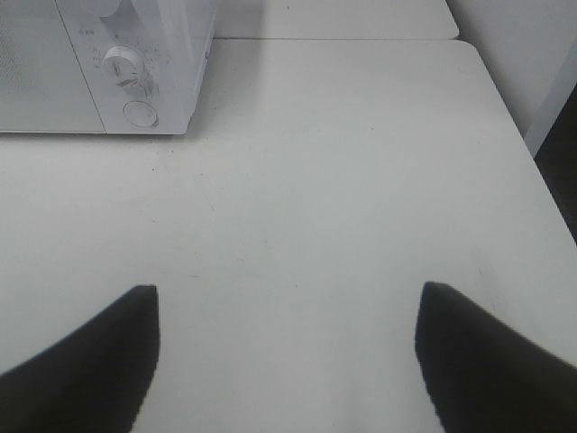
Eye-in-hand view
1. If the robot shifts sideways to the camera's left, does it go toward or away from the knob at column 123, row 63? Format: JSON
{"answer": "toward"}
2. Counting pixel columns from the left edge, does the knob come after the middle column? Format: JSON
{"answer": "no"}
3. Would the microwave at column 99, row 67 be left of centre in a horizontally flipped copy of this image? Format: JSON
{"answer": "no"}
